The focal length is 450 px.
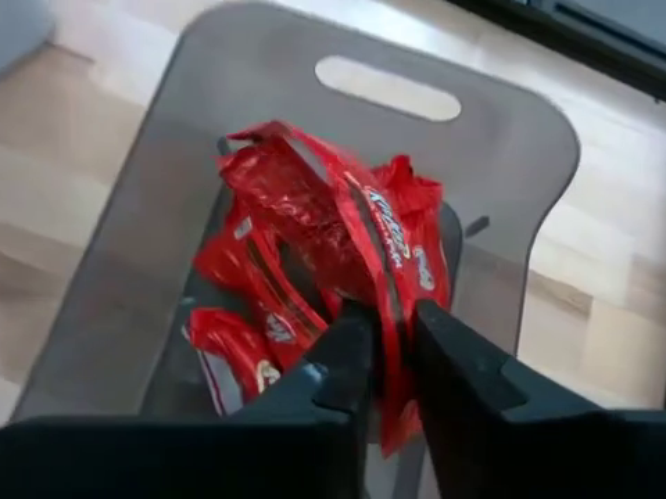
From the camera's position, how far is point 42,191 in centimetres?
20.7

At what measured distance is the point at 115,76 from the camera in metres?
0.23

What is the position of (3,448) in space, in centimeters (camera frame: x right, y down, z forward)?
(-2.6, 1.6, 3.7)

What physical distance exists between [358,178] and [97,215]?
0.487 ft

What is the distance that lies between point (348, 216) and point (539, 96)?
0.315ft

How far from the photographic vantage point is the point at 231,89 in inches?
6.59

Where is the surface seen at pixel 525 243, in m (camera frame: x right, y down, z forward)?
(0.084, -0.003, 0.193)

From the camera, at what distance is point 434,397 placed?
8.8 cm

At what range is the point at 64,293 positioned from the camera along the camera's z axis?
196 mm

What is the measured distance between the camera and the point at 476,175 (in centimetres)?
19.8

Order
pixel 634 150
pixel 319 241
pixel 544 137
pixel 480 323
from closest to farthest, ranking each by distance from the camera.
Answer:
pixel 319 241
pixel 544 137
pixel 480 323
pixel 634 150

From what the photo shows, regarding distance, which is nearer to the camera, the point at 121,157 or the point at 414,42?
the point at 121,157

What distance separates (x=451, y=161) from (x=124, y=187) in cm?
14.9

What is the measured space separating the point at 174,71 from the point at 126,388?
12.7 centimetres

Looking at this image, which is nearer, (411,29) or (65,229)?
(65,229)

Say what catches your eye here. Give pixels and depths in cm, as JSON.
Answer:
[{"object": "red wrapped candy", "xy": [373, 236], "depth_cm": 10.0}]

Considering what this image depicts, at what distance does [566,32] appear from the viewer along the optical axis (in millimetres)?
250

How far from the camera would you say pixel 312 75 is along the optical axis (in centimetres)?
17.0
